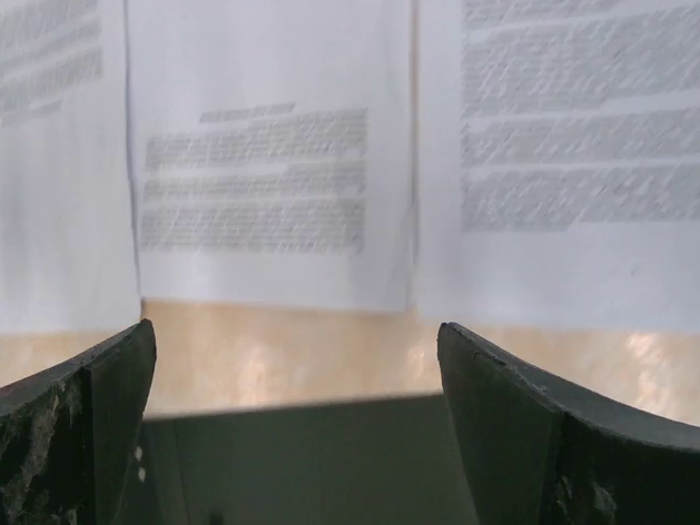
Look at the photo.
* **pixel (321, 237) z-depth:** 28.8 centimetres.
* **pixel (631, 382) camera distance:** 24.0 centimetres.
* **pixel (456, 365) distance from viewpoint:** 13.4 centimetres.
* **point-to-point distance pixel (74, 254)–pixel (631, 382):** 36.4 centimetres.
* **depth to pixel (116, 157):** 33.5 centimetres.
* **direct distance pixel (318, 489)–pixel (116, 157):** 26.5 centimetres.
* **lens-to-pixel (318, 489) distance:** 28.5 centimetres.
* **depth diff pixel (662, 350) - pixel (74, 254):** -10.9 centimetres.
